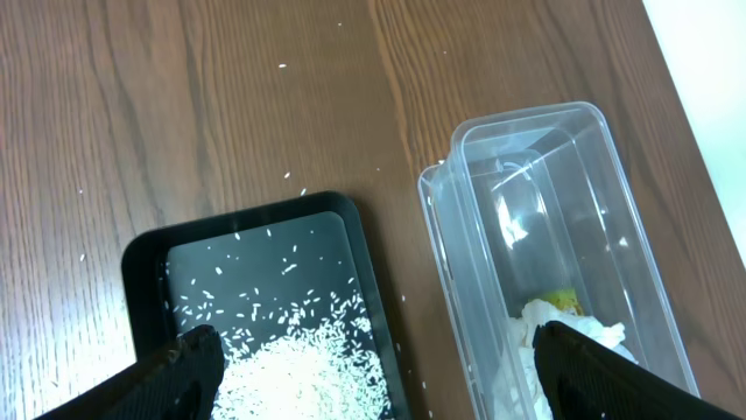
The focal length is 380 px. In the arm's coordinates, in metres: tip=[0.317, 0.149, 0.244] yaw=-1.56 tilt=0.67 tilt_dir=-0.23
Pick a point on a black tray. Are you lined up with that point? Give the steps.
Black tray: at (175, 254)
Spot straight below the gripper: (320, 301)
Offset right in the image ≈ -0.126 m
Offset up in the image ≈ 0.038 m
Image right, in the arm's axes = (cos(yaw), sin(yaw)) = (cos(-1.56), sin(-1.56)) = (0.011, -1.000)
Image up, in the arm's axes = (-sin(yaw), cos(yaw)) = (1.000, 0.011)
Move = offset right · image right + offset up · image up = -0.126 · (0.011, -1.000) + 0.038 · (1.000, 0.011) = (0.037, 0.126) m
Goal = tip + move = (0.317, 0.149) + (0.037, 0.126) = (0.354, 0.275) m
Distance to move = √(0.037² + 0.126²) = 0.131 m
Lined up (within 0.02 m)? 0.131 ≥ 0.02, so no
